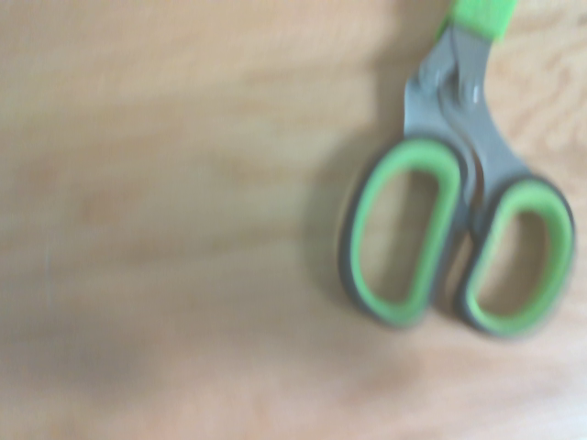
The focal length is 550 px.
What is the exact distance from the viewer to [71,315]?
195 millimetres

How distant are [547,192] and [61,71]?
17.9 centimetres

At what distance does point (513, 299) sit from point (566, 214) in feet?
0.114

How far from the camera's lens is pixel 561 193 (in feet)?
0.640

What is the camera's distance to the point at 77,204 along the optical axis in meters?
0.200

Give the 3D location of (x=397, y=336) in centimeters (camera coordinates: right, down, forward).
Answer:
(3.7, 4.1, 19.7)

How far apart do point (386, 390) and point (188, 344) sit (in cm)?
7.1

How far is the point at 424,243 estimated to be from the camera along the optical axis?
197 mm

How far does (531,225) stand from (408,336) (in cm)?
6.1

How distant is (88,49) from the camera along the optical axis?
20.7 centimetres

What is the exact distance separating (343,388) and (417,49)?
0.418ft

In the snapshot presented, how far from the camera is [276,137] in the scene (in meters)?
0.205

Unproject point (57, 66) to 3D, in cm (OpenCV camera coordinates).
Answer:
(-8.7, -5.7, 20.6)

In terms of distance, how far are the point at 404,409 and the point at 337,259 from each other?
0.184ft

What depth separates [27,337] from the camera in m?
0.193

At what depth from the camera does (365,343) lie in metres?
0.196

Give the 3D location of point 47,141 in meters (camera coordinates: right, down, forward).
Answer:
(-0.089, -0.029, 0.203)

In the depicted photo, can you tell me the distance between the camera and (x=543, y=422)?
19.5cm
